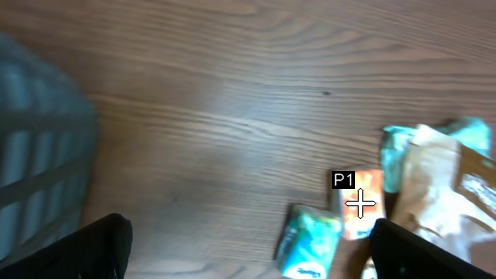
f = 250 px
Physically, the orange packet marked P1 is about 7.6 cm in length.
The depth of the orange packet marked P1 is 27.2 cm.
